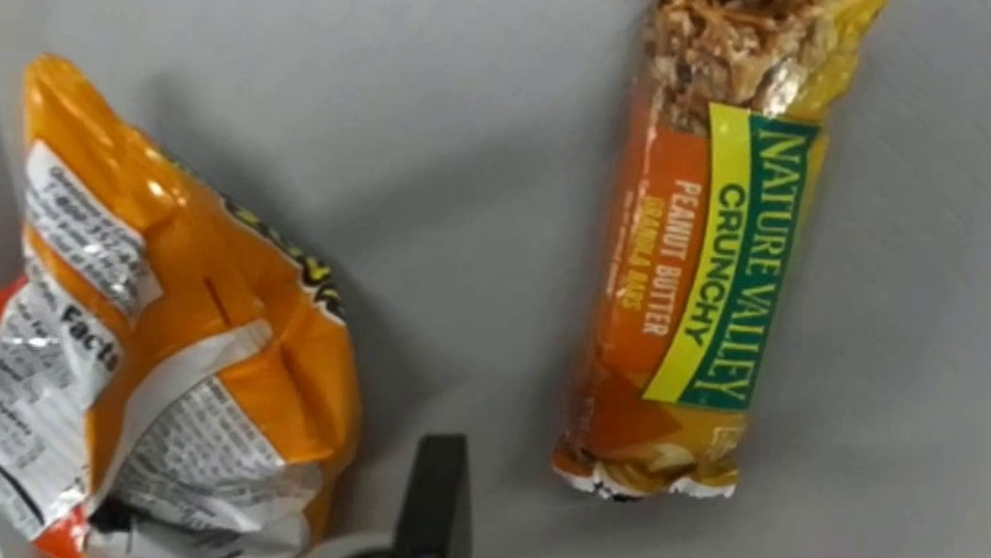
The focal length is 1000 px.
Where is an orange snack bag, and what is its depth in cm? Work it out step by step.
Position in the image: (242, 342)
Edge pixels: (0, 519), (245, 210)
Size in the image = √((245 − 0)² + (519 − 210)²) = 394 px
Real size ≈ 8.8 cm
Depth = focal length × real size ÷ size in the image = 1000 × 8.8 ÷ 394 = 22.3 cm
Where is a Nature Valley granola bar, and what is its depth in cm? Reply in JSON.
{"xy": [713, 245], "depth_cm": 20.4}
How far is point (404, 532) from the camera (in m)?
0.13
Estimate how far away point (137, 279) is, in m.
0.19
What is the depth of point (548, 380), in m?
0.25
